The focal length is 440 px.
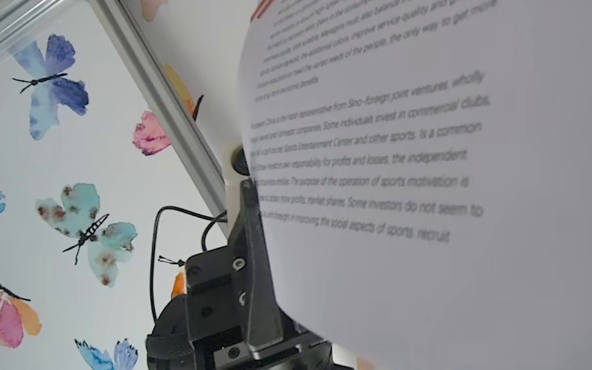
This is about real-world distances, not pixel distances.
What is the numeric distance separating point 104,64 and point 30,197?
0.215 metres

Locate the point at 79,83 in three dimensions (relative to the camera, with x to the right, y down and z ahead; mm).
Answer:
(-287, -134, 688)

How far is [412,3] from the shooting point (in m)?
0.112

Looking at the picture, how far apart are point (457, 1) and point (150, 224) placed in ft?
2.151

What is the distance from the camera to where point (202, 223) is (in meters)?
0.681

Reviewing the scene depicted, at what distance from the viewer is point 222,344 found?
246 mm

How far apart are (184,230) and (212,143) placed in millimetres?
128

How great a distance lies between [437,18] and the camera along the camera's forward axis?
4.05 inches

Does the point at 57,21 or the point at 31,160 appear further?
the point at 31,160

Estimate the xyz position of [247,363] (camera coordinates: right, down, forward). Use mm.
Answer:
(-21, 84, 238)

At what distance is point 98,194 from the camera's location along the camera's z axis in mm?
712

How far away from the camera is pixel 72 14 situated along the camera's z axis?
672 mm

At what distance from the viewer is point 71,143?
0.707m

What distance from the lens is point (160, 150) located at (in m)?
0.679

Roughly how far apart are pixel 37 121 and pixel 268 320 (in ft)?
2.026

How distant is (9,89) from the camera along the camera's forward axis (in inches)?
28.02

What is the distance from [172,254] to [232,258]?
47.6 centimetres

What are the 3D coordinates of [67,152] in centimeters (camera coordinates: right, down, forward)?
(-31.1, -4.5, 71.1)

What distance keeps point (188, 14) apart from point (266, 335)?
520mm
